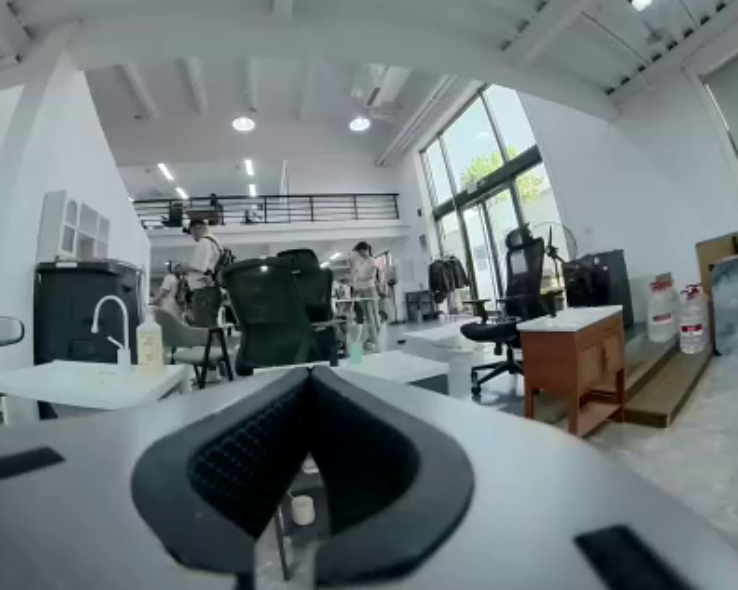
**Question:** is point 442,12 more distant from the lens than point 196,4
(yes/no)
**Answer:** yes

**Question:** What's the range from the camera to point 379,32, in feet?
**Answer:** about 4.5ft

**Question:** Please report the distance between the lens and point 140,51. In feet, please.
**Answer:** about 3.1ft

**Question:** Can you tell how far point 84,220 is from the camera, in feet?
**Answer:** about 6.5ft

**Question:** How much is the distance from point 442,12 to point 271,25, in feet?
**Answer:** about 3.9ft

